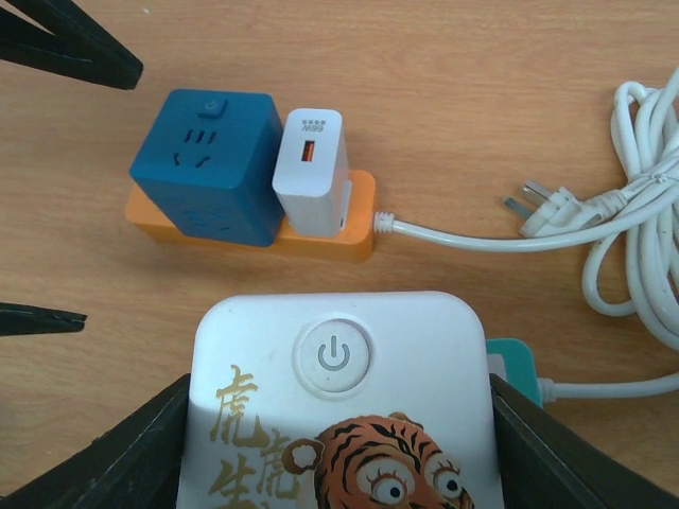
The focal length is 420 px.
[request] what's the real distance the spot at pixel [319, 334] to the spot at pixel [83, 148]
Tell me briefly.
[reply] Close to 33.7 cm.
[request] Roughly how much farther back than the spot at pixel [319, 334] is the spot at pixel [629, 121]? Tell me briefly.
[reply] Looks like 17.4 cm.
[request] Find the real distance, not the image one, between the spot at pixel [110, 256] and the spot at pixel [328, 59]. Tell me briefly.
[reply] That's roughly 22.2 cm.
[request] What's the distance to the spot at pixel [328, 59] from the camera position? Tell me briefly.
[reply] Estimated at 33.2 cm.
